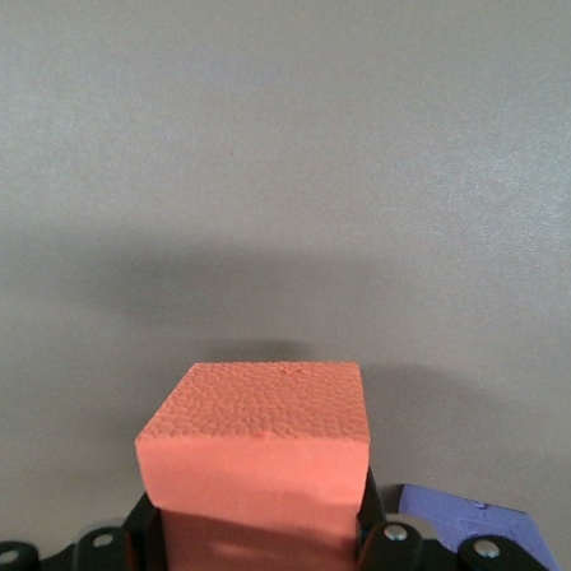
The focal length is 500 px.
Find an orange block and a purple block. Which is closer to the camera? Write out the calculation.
Orange block: at (252, 451), depth: about 11.8 cm
Purple block: at (456, 519), depth: about 21.0 cm
Compare the depths: 11.8 < 21.0
Answer: orange block
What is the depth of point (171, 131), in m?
0.222
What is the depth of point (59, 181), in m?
0.233
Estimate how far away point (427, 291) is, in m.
0.216
